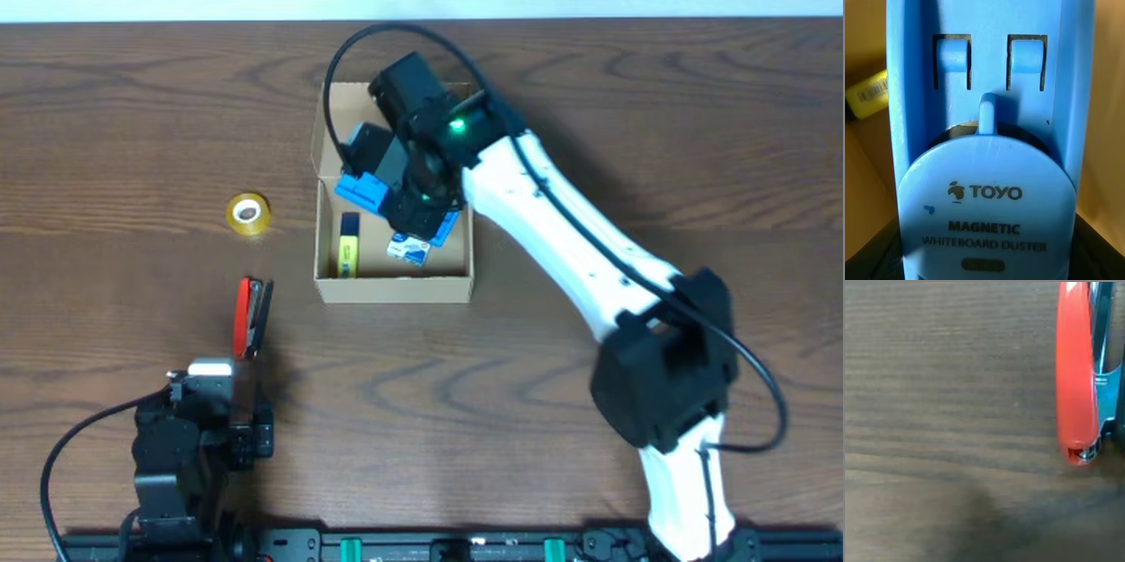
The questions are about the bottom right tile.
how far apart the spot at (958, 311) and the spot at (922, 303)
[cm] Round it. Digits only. 2
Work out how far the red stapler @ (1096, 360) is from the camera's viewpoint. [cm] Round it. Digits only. 18
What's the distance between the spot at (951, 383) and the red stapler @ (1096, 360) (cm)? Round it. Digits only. 7
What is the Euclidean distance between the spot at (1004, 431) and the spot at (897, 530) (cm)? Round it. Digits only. 6
